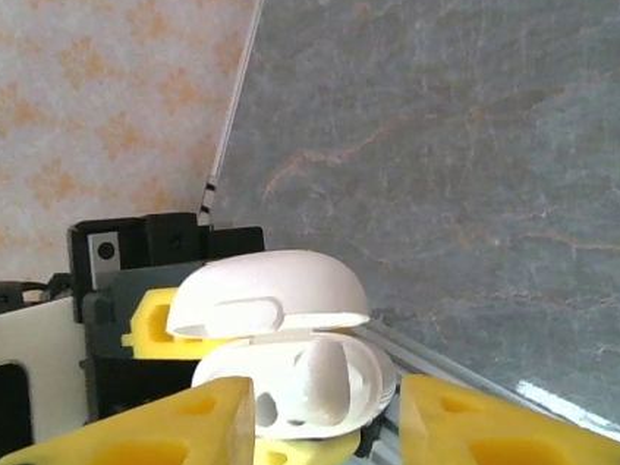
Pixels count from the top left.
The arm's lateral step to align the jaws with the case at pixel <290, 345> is 0.8 centimetres to the left.
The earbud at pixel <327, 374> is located 2.6 centimetres from the end effector's fingertips.
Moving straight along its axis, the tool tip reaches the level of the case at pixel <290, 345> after 2.6 centimetres.
